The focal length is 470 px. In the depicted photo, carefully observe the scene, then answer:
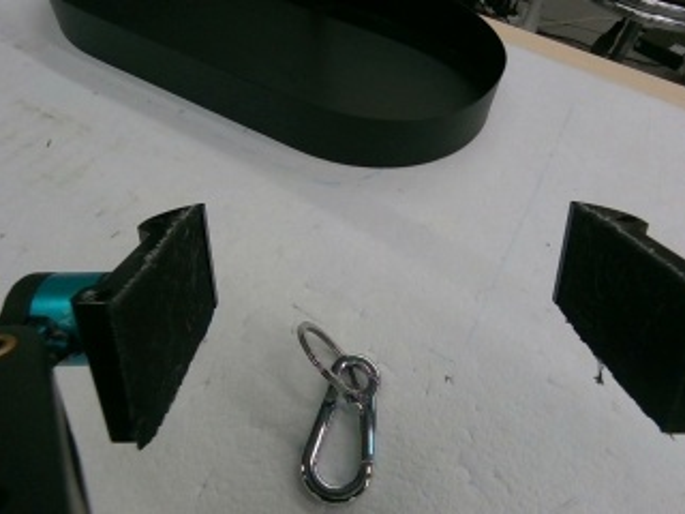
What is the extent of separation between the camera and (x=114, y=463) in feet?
0.469

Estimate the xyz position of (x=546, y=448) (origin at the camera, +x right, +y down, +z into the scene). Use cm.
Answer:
(6.9, 6.5, 15.6)

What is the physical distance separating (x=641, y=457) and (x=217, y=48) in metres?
0.303

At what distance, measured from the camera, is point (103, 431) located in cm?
14.9

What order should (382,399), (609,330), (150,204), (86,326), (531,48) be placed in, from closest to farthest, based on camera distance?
(86,326) → (609,330) → (382,399) → (150,204) → (531,48)

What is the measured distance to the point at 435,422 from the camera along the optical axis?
0.159 meters

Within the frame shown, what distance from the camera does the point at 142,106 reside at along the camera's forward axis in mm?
252

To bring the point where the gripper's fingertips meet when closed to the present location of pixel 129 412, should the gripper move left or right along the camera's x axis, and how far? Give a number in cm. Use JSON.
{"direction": "left", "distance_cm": 4.4}

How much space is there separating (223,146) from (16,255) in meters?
0.103

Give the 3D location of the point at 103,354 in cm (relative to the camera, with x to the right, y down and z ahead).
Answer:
(-3.7, 1.5, 7.2)

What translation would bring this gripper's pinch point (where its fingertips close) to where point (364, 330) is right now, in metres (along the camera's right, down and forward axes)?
(-0.002, 0.022, 0.066)

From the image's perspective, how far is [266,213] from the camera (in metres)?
0.211

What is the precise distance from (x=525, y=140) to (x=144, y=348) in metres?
0.243

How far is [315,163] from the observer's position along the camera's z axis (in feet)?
0.769

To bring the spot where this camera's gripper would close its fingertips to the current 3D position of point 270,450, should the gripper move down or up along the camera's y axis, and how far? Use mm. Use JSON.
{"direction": "down", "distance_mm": 56}

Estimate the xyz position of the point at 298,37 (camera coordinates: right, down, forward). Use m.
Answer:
(-0.029, -0.147, 0.310)

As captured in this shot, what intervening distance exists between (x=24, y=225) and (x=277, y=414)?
0.136m

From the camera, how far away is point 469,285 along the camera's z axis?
0.195m

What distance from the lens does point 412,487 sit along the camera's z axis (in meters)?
0.145

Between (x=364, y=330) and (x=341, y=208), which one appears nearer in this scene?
(x=364, y=330)

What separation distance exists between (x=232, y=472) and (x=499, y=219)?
0.158 m

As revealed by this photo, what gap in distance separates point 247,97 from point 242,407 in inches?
5.95

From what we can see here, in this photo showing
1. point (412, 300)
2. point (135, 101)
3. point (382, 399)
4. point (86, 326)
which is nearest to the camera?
point (86, 326)

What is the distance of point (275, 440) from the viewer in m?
0.151

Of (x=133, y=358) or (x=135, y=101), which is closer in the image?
(x=133, y=358)

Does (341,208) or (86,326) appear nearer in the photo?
(86,326)

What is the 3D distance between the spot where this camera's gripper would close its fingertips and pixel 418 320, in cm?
7.6
